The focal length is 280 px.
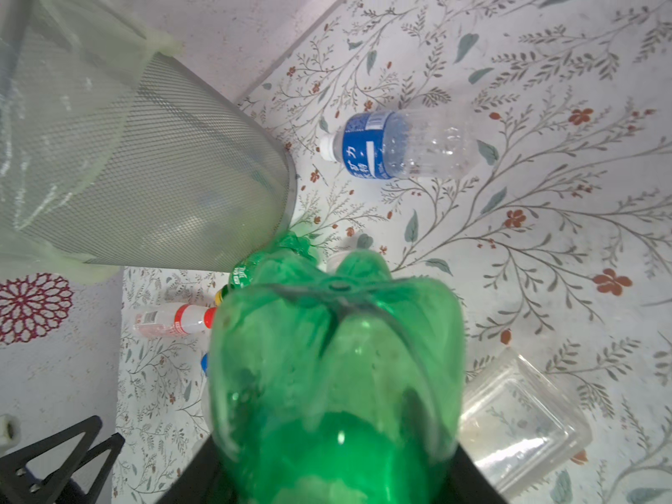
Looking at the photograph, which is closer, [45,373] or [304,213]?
[304,213]

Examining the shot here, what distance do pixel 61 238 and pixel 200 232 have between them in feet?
0.386

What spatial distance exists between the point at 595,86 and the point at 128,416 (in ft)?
2.795

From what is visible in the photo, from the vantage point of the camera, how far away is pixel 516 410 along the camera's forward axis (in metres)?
0.227

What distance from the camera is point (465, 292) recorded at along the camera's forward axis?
0.262 m

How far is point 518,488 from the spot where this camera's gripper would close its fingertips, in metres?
0.165

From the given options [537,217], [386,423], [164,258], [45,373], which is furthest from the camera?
[45,373]

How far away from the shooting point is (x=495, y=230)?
0.256m

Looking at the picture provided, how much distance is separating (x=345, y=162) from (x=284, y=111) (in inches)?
8.66

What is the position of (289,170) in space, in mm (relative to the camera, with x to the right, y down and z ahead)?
(-67, -109, 400)

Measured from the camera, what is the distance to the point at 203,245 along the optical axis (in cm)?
34.0

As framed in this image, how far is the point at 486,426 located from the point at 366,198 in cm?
23.8

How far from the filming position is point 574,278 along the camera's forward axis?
0.221 m

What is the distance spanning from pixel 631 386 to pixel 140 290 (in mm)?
791

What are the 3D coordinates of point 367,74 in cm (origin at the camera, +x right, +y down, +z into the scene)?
(4.1, -21.9, 36.8)

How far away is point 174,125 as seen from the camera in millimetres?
252

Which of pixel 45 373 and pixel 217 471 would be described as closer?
pixel 217 471

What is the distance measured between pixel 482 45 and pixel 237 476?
0.376m

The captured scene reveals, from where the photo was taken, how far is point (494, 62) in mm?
280

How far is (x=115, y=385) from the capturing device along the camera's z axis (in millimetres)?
690

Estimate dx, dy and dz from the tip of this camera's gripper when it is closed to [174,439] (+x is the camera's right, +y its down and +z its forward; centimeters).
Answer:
(-27.5, 24.7, 38.2)

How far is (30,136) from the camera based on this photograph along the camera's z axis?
0.174 m

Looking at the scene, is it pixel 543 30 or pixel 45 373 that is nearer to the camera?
pixel 543 30

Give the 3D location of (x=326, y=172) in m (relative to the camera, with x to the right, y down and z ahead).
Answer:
(-0.014, -0.101, 0.381)

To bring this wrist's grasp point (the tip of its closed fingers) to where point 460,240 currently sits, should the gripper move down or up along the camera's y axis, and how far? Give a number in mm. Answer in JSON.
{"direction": "up", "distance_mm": 60}

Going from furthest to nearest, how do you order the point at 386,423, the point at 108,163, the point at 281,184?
the point at 281,184, the point at 108,163, the point at 386,423

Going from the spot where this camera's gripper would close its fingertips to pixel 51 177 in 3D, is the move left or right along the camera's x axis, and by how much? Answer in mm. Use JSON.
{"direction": "left", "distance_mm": 199}
